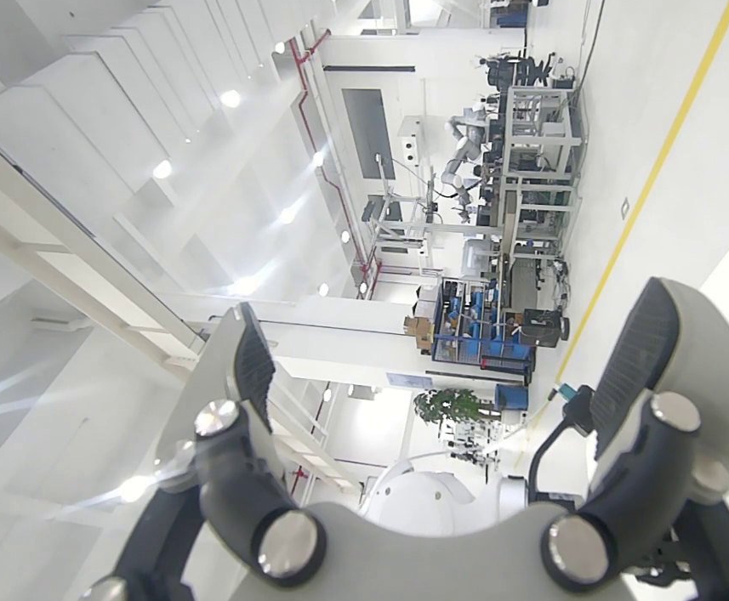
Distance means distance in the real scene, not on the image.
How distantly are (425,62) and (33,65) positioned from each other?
5.932 meters

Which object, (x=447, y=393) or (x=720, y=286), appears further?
(x=447, y=393)

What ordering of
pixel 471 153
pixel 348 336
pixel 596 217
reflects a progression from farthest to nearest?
pixel 348 336 > pixel 471 153 > pixel 596 217

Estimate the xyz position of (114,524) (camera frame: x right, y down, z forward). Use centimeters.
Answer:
(-327.7, 303.6, 616.1)

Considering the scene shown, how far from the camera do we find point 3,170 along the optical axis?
13.130ft

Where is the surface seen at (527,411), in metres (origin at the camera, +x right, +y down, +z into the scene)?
(2.517, 1.682, 5.472)

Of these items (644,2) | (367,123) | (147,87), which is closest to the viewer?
(644,2)

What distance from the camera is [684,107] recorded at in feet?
5.328

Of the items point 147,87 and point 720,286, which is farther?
point 147,87

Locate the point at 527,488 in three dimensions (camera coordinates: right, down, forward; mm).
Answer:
(150, 170, 328)

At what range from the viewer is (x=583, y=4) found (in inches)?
144.38

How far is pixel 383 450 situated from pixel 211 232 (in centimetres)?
556.3

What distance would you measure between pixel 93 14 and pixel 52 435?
4.993m

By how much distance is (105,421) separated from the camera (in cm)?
601.6

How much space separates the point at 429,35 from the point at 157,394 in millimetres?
8005

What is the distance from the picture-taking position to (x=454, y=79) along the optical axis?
285.76 inches

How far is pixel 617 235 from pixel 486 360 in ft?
11.025

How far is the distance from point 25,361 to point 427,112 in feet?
24.742

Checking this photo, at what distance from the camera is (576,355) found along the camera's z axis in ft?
10.993

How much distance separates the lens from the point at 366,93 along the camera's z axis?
804.8cm

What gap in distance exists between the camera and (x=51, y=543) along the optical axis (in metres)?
5.655

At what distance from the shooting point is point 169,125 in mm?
4976

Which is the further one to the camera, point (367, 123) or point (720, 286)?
point (367, 123)
